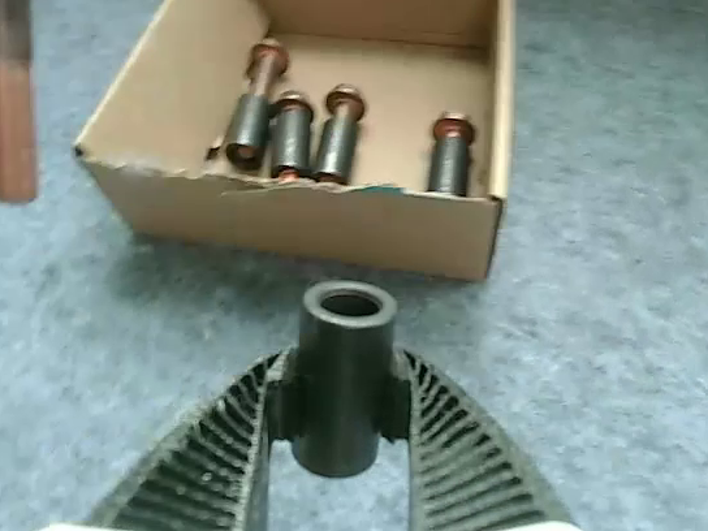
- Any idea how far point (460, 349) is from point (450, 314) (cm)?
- 1.5 centimetres.
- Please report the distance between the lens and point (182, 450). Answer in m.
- 0.090 metres.
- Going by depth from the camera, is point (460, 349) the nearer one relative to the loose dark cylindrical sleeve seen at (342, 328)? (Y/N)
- N.
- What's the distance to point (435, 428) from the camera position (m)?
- 0.098 metres.
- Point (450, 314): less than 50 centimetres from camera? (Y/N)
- Y.
